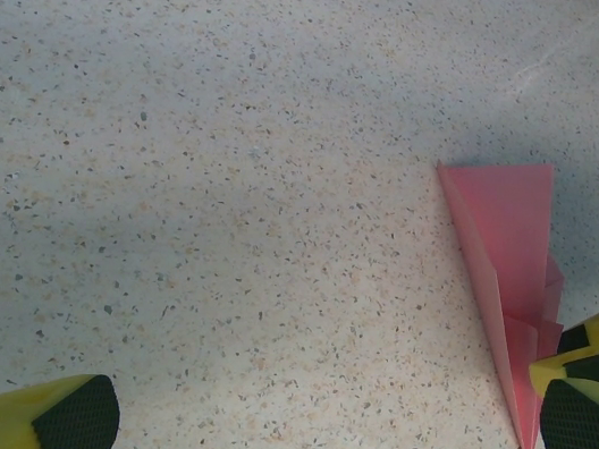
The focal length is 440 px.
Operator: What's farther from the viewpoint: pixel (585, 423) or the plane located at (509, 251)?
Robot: It's the plane located at (509, 251).
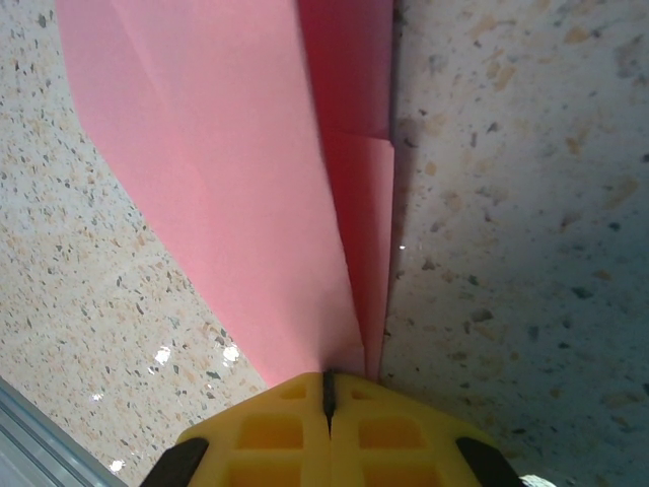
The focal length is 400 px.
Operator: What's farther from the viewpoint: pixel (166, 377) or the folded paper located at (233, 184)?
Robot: It's pixel (166, 377).
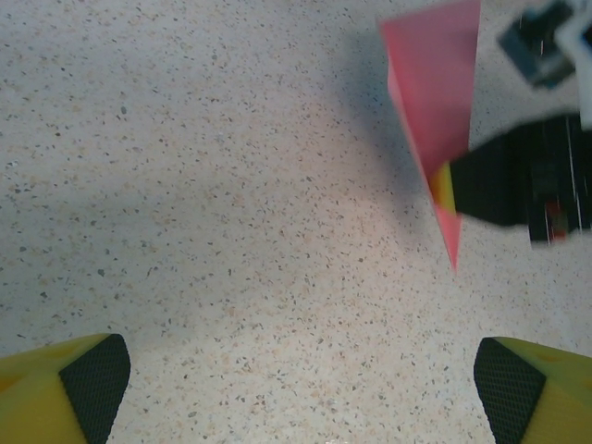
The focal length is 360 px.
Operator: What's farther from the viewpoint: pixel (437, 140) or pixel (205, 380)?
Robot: It's pixel (437, 140).
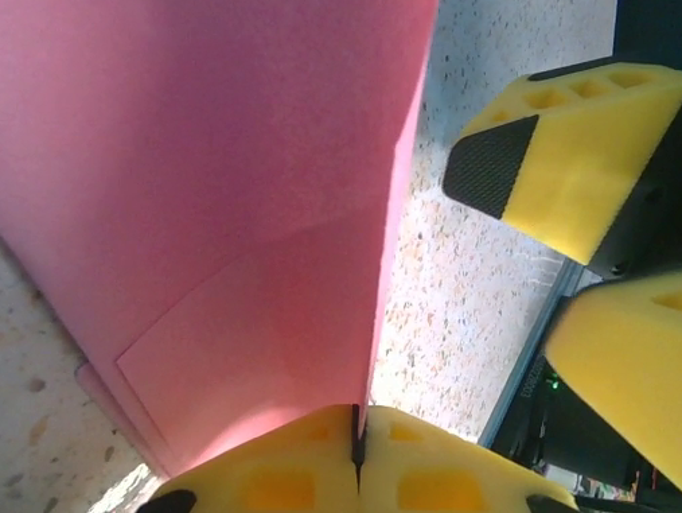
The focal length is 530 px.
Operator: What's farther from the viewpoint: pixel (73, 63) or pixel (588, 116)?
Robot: It's pixel (588, 116).
